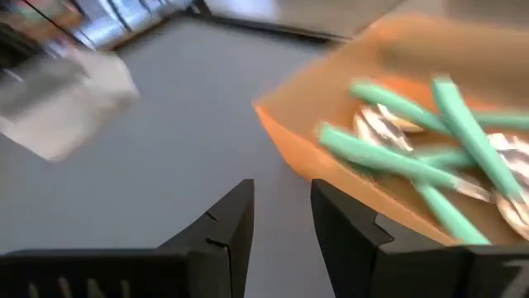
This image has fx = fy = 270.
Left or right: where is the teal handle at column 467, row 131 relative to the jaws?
Right.
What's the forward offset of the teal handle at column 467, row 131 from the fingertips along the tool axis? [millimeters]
95 mm.
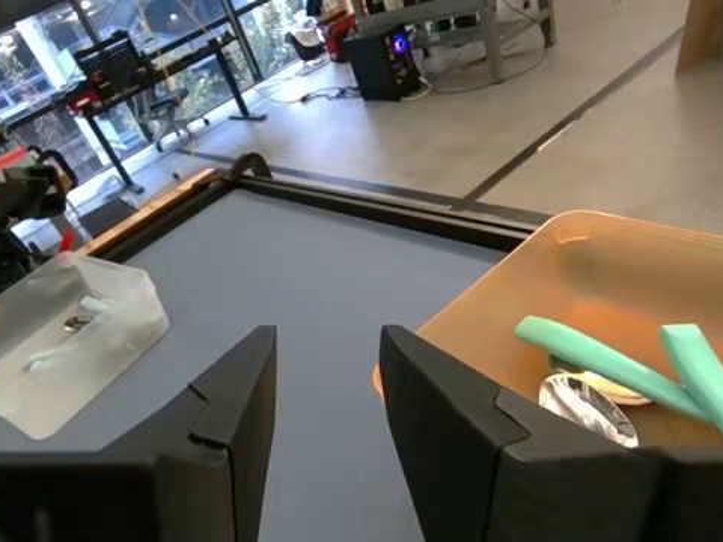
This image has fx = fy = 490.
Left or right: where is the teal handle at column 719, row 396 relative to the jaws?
Right.
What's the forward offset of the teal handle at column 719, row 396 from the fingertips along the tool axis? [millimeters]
96 mm.
